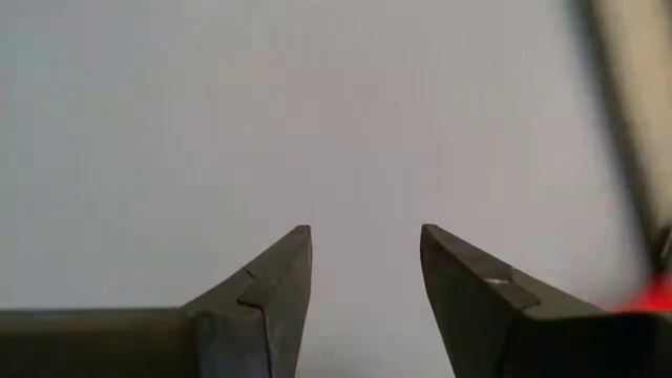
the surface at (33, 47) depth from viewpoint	19 centimeters
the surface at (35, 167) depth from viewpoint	19 centimeters
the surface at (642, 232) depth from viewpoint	35 centimeters
